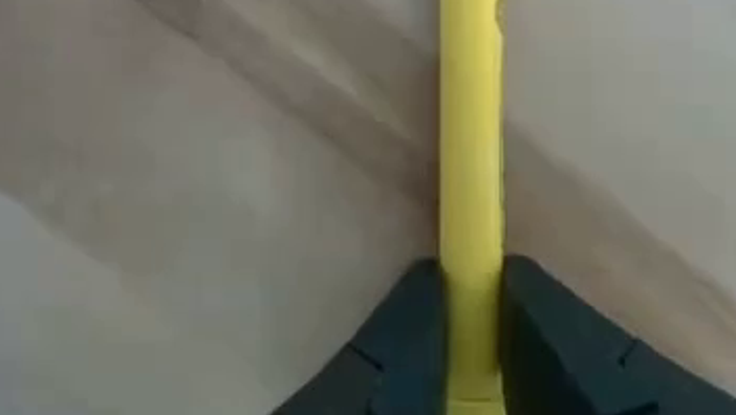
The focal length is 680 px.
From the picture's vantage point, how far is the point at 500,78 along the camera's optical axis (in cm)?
9.2

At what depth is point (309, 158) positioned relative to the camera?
0.312ft

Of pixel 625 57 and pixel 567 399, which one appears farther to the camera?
pixel 625 57

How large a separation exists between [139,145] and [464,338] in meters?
0.051

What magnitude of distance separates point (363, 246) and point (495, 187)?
20mm

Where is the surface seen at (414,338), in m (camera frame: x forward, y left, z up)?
(0.076, -0.005, -0.014)

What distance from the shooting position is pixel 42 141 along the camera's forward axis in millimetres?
94

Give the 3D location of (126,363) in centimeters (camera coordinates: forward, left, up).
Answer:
(9.9, 3.3, -2.2)

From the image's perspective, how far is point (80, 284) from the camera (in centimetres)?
9.7

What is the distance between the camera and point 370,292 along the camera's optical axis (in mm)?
98

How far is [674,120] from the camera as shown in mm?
96

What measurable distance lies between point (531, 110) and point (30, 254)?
0.235ft

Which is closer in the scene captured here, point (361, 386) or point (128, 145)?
point (361, 386)

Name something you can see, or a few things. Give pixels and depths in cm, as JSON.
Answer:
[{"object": "yellow pen", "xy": [468, 118], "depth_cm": 9.1}]

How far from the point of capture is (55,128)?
0.093m

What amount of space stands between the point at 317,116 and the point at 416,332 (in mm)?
34

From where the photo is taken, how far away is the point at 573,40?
9.4 cm
